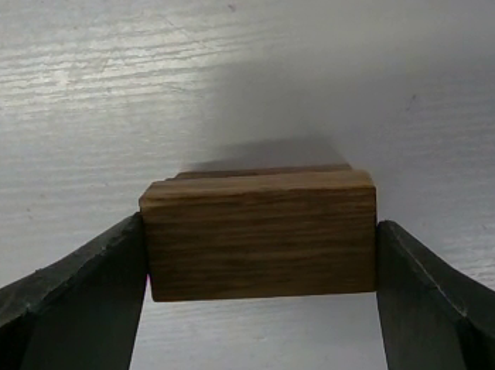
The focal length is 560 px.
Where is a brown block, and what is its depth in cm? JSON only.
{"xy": [280, 230], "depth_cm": 14.4}
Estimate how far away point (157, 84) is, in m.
0.18
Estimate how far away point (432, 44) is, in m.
0.18
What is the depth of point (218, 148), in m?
0.19
